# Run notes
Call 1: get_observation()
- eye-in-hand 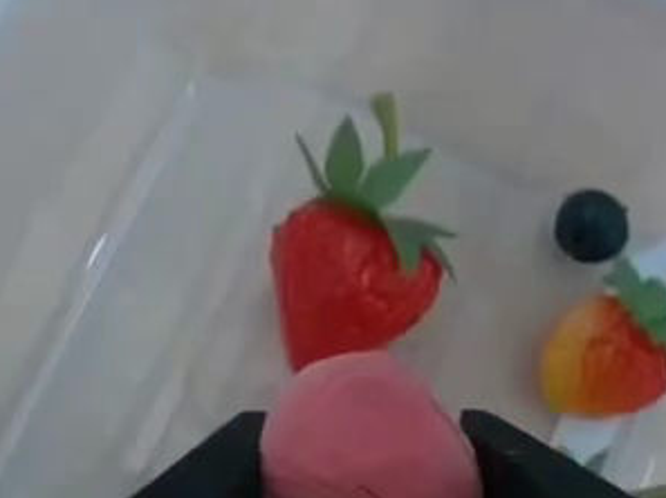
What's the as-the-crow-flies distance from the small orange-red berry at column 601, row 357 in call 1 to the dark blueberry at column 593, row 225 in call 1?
About 3.0 centimetres
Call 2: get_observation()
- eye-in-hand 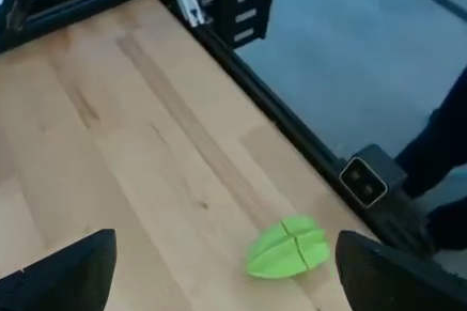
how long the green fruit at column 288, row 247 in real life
About 8.0 centimetres
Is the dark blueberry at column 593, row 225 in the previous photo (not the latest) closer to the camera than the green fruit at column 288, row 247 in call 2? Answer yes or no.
Yes
